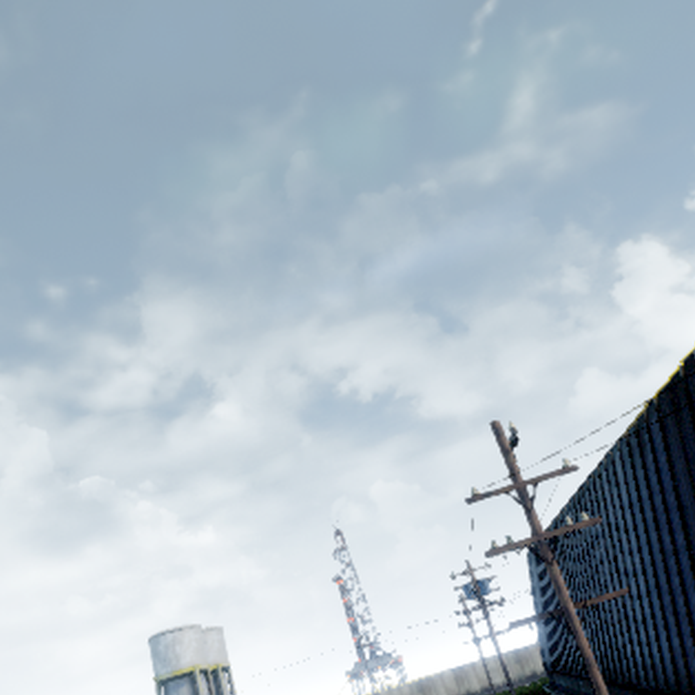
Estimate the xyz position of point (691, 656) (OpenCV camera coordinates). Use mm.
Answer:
(11399, 10424, 23389)

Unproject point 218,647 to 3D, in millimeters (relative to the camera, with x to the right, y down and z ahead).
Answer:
(-10986, 25673, 58087)

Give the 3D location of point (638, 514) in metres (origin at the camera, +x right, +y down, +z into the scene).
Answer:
(11.48, 6.82, 28.11)

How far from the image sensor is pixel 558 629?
50.4 meters

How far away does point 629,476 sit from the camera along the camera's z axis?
94.8 feet

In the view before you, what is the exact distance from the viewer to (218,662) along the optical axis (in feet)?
188

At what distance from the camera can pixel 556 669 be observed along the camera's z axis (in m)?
53.0

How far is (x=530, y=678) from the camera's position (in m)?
75.0

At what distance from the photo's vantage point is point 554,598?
50312 mm

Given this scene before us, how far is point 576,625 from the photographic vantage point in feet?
43.2

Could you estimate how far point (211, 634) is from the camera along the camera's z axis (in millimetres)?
58282

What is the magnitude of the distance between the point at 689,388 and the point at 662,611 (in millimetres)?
9550

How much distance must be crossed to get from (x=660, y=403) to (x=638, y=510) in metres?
5.89

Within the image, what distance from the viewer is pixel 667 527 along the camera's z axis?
24.8 metres

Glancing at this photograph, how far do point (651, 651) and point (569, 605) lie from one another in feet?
59.3
